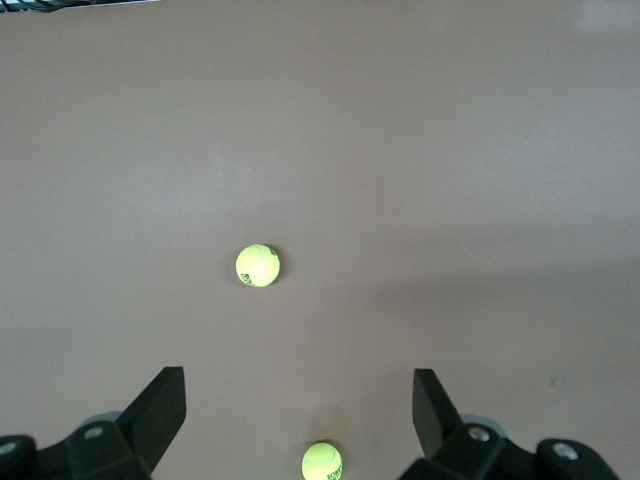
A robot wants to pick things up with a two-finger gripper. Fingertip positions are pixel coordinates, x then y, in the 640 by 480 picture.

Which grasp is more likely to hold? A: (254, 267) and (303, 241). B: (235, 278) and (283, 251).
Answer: B

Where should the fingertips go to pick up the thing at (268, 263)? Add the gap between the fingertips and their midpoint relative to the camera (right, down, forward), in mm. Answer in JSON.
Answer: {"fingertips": [[242, 243], [276, 285]], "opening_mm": 87, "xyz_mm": [-102, 32, 623]}

